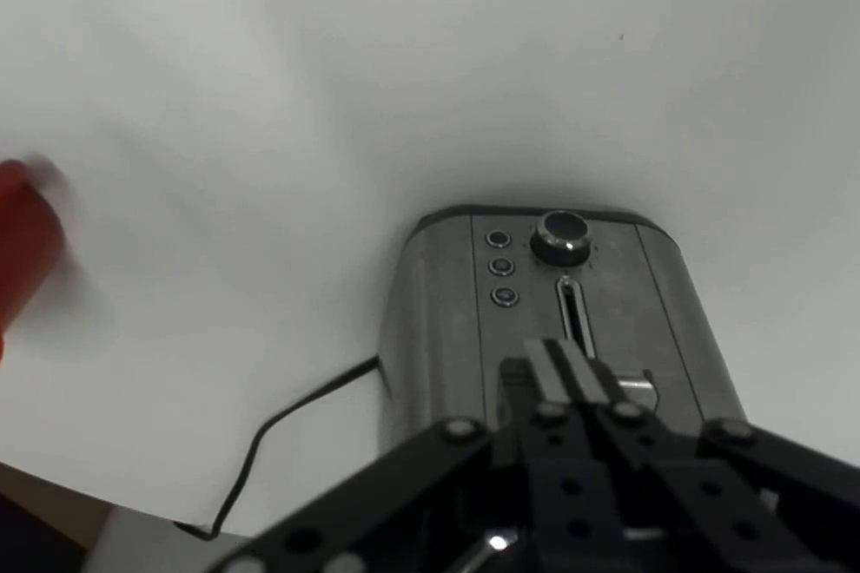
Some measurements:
Quick check: the knob seen at (x=559, y=241) wider than 4.1 cm? Return a boolean. -> false
